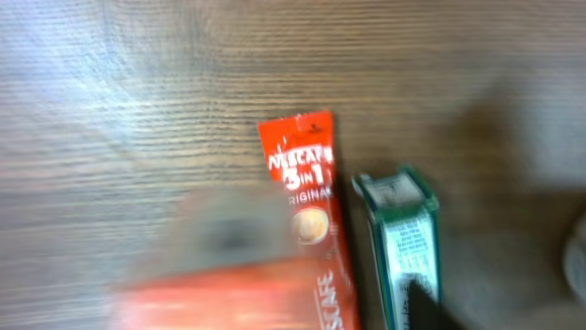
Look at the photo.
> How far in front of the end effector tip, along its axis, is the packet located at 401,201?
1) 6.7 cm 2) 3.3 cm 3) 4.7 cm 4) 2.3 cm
3
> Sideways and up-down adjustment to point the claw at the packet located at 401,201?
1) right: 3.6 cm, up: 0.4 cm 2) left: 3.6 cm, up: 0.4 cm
1
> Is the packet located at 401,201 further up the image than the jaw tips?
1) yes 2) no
1
